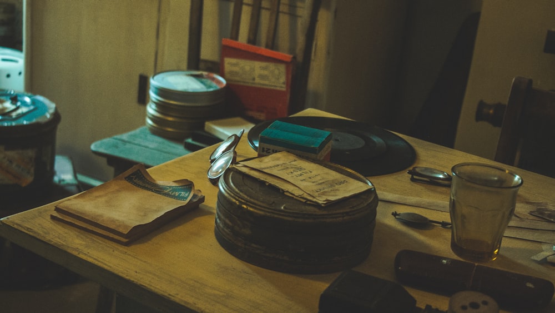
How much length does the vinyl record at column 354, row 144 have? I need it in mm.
259
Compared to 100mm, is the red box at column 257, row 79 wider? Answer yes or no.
Yes
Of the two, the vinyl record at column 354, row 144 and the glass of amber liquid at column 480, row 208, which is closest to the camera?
glass of amber liquid
